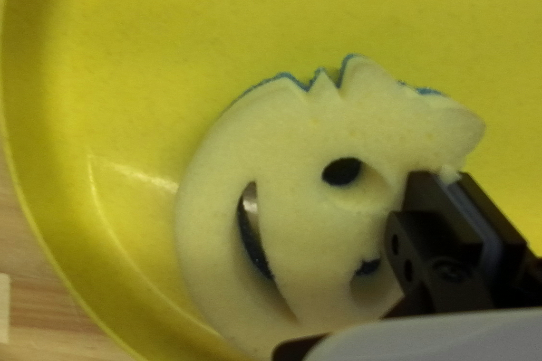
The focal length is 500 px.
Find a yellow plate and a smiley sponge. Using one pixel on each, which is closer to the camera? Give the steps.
Yellow plate: pixel (537, 28), depth ≈ 18.0 cm
Smiley sponge: pixel (318, 144), depth ≈ 15.2 cm
Compare the depths: 15.2 < 18.0
Answer: smiley sponge
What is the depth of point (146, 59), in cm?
18.2
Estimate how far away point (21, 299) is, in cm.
21.6
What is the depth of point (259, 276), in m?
0.18
